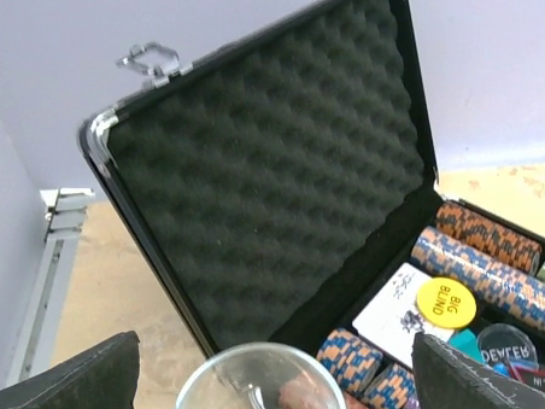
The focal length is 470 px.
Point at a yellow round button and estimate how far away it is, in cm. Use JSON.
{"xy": [445, 299], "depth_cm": 39.8}
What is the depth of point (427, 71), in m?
0.505
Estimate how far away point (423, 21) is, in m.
0.464
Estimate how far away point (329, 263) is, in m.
0.400
